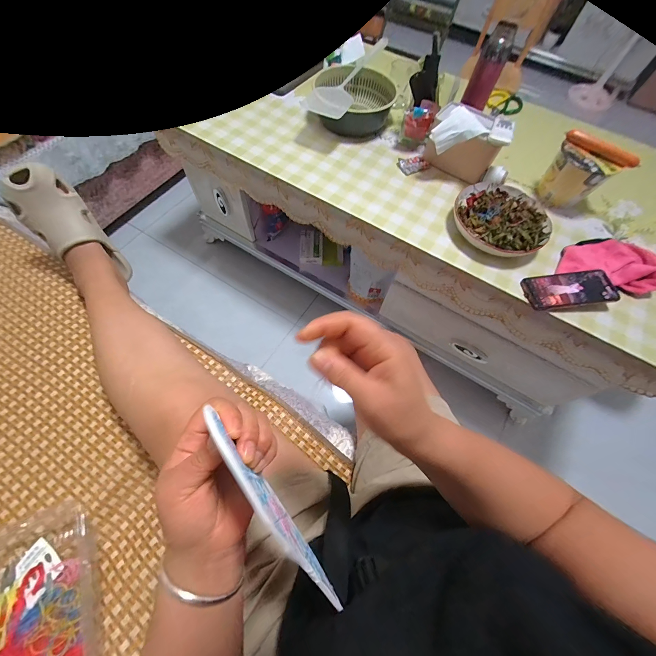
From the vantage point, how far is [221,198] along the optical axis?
0.93 m

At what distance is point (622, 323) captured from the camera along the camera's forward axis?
0.60 meters

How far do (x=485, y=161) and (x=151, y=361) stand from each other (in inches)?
32.62

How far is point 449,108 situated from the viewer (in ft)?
2.15

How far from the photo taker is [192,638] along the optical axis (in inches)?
8.00

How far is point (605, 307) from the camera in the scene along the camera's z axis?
0.57 metres

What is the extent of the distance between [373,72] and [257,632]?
3.771 ft

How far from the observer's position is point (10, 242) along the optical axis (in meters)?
0.64

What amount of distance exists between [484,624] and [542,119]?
1.08m

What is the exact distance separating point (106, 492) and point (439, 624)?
49.4 centimetres

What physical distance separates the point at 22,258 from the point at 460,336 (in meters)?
1.07

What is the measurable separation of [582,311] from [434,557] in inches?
21.97

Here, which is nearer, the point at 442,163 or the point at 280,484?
the point at 280,484

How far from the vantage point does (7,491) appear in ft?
1.42

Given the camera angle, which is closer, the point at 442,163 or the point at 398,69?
the point at 442,163

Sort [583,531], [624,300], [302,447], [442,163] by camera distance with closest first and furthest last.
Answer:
[583,531] < [302,447] < [624,300] < [442,163]

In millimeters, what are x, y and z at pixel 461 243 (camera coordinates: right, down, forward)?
(298, -189, 630)

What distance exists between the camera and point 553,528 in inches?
9.55

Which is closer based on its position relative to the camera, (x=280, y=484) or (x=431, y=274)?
(x=280, y=484)

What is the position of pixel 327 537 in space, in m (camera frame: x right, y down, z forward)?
(0.000, 0.250, 0.338)

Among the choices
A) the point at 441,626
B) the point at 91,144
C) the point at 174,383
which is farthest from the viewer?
the point at 91,144

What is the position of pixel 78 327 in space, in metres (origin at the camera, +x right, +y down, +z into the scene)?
(-0.488, -0.001, 0.554)

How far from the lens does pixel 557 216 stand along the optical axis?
72.0 centimetres
